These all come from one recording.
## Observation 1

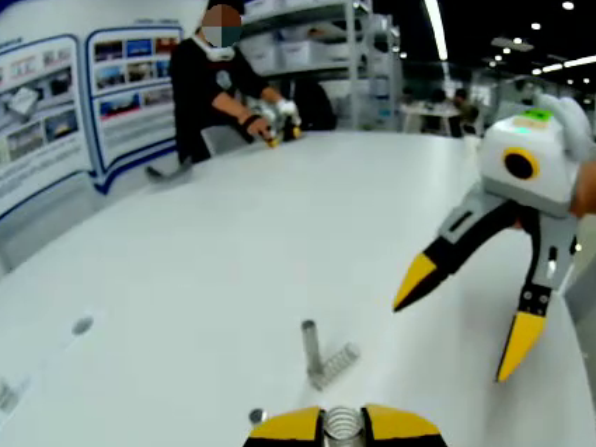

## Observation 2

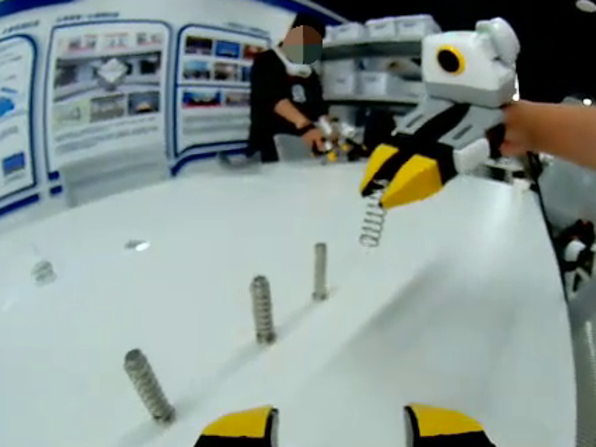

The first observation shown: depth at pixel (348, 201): 23.7 inches
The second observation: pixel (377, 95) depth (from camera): 87.7 inches
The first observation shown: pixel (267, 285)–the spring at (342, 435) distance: 10.9 inches
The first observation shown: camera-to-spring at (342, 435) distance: 3.7 inches
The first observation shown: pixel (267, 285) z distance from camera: 14.4 inches
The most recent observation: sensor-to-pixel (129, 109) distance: 70.1 inches
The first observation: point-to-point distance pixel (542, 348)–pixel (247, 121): 52.2 inches
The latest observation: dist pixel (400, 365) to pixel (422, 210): 19.5 inches
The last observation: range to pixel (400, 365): 7.9 inches
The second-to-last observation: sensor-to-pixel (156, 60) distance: 79.0 inches
